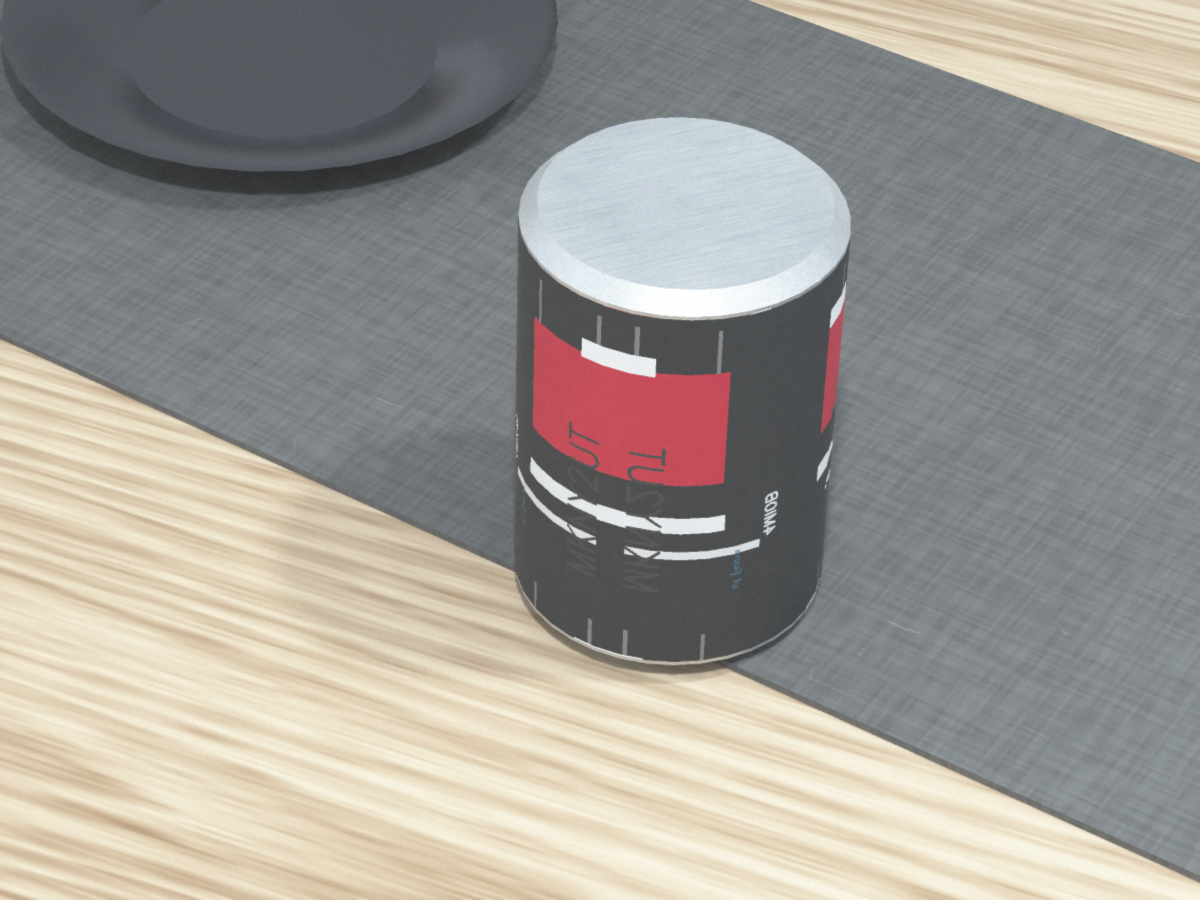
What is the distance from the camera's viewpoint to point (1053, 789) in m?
0.776

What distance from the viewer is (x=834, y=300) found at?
0.757 metres

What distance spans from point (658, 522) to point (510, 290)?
0.527 feet

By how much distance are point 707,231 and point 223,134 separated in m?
0.247

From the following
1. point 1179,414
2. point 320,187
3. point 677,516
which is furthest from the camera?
point 320,187

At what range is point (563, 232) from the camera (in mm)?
749

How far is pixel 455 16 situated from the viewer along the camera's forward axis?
3.299ft

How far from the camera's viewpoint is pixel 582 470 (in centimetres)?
77.0

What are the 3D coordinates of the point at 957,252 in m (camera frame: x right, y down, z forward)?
(0.097, -0.054, 0.934)

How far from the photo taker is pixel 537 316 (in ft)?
2.485

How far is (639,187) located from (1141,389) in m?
0.187

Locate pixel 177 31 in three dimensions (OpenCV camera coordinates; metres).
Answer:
(-0.123, -0.122, 1.002)

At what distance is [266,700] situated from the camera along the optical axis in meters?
0.795

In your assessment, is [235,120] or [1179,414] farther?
[235,120]

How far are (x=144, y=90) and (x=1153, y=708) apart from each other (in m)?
0.355

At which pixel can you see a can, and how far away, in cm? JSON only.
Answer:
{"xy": [676, 387], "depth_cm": 74.6}

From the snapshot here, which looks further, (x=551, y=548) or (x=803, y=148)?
(x=803, y=148)

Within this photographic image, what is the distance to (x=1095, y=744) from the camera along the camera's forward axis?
2.584 feet
